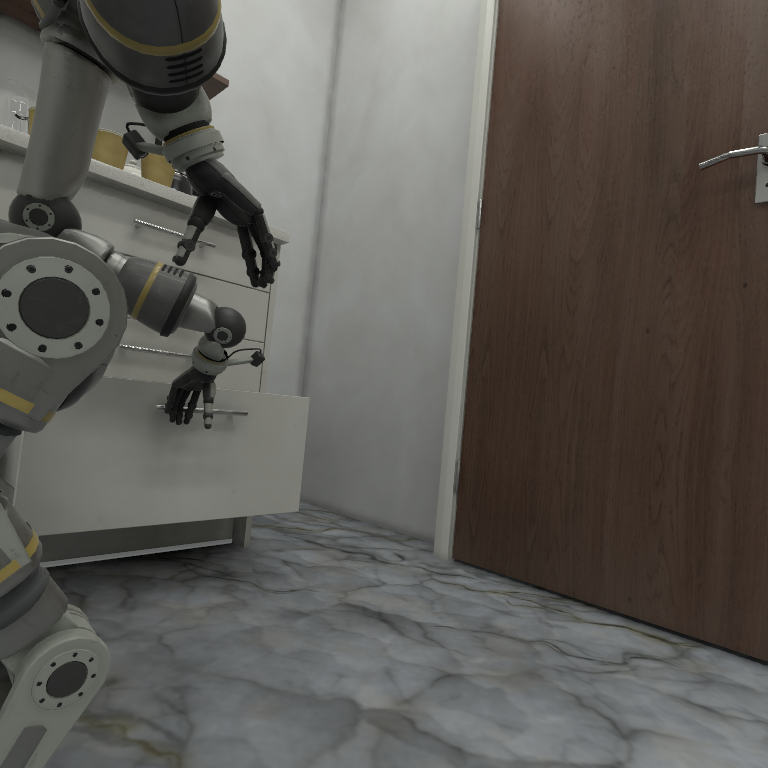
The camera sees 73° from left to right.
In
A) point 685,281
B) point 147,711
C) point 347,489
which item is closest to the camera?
point 147,711

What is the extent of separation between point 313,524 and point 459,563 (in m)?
0.569

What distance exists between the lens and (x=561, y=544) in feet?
4.286

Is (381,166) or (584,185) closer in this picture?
(584,185)

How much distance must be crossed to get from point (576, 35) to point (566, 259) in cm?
63.1

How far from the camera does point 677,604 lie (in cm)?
111.6

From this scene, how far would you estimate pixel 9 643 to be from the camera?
1.304 ft

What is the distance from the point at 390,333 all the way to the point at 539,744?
144.4 centimetres

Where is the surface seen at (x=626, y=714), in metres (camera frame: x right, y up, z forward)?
(0.368, -0.501, 0.782)

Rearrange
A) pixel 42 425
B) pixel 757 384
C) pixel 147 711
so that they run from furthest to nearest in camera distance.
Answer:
pixel 757 384 → pixel 147 711 → pixel 42 425

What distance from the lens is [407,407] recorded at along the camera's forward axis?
1.856m

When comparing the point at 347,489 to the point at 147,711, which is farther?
the point at 347,489

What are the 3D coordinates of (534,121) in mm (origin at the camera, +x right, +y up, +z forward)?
(434, 756, 1486)

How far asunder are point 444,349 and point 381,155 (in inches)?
35.35

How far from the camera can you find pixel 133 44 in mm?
405

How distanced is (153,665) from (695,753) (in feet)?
2.586

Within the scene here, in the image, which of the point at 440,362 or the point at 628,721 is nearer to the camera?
the point at 628,721

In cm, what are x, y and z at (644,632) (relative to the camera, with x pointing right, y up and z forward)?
(56.2, -53.6, 111.3)

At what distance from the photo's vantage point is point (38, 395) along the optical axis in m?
0.373

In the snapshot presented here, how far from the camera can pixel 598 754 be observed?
0.680 meters

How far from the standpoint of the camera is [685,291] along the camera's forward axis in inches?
45.95

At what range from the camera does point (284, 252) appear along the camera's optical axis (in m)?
2.215

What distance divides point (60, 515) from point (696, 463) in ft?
4.173
